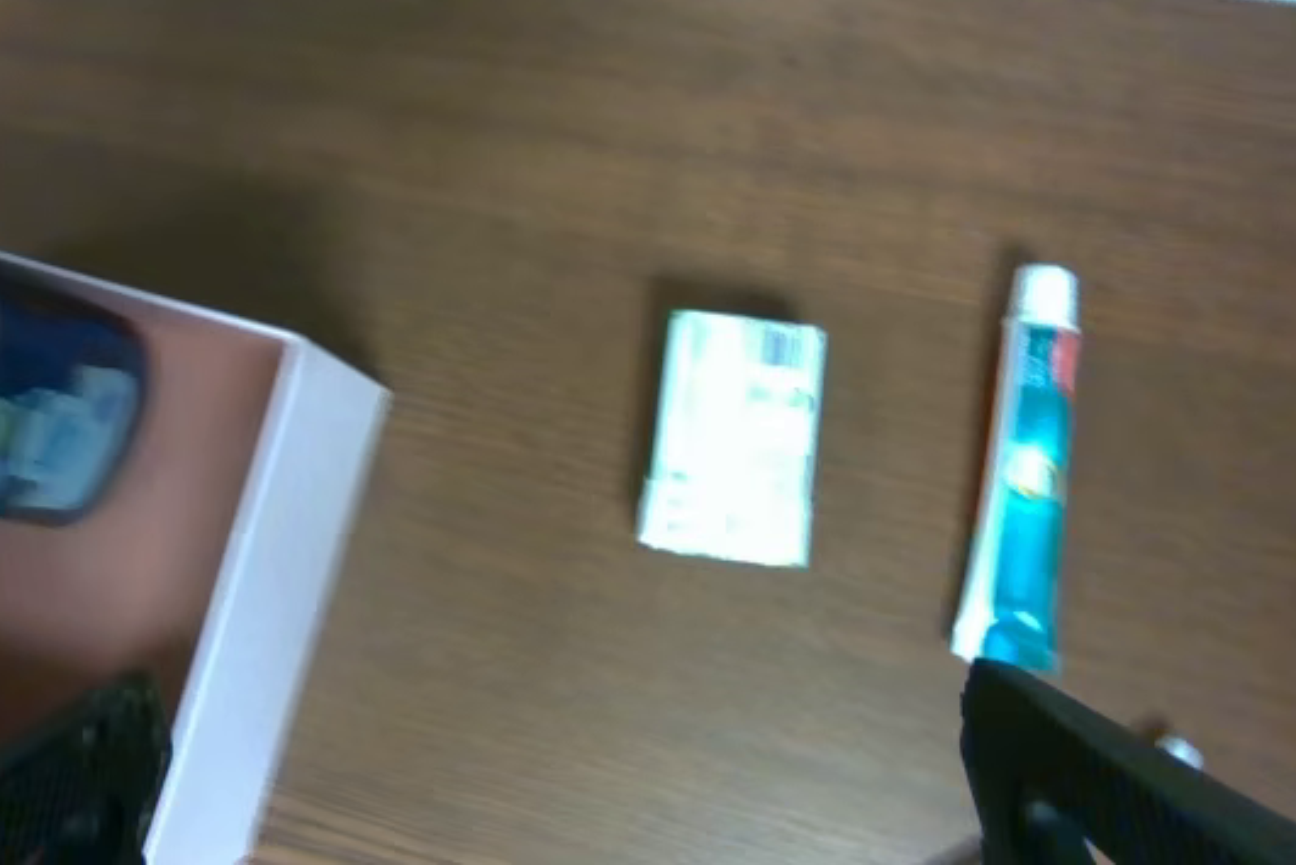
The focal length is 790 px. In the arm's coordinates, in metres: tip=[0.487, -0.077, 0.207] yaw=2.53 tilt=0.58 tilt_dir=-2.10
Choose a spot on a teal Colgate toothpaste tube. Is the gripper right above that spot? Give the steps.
Teal Colgate toothpaste tube: pixel (1002, 632)
Going straight down, the gripper lands at: (578, 597)
Gap right in the picture ≈ 0.155 m
Gap up in the picture ≈ -0.011 m
Picture right, in the arm's axes = (cos(yaw), sin(yaw)) = (cos(2.53), sin(2.53)) = (-0.819, 0.574)
Picture up, in the arm's axes = (-sin(yaw), cos(yaw)) = (-0.574, -0.819)
Move = gap right × picture right + gap up × picture up = 0.155 × (-0.819, 0.574) + (-0.011) × (-0.574, -0.819) = (-0.121, 0.098) m
New position = tip + move = (0.487, -0.077) + (-0.121, 0.098) = (0.366, 0.021) m
Length of the move = √((-0.121)² + 0.098²) = 0.156 m
Lined up (within 0.02 m)? 0.156 ≥ 0.02, so no
